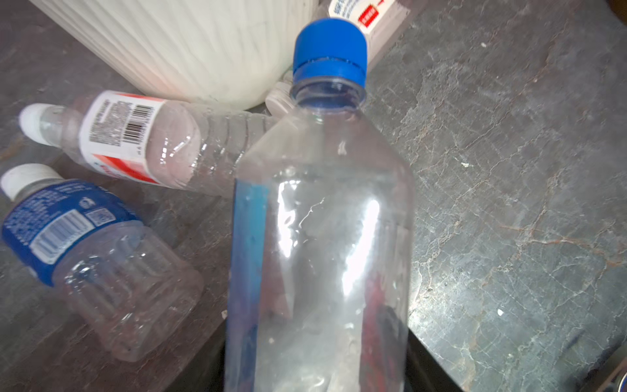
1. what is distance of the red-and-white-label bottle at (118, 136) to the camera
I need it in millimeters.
153 millimeters
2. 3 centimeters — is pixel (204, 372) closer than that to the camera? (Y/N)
N
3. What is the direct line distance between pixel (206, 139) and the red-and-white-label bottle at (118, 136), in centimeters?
6.1 centimeters
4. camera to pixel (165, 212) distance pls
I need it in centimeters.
20.5 centimeters
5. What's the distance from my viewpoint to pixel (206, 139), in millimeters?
154 millimeters
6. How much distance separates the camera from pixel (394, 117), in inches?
8.9 inches
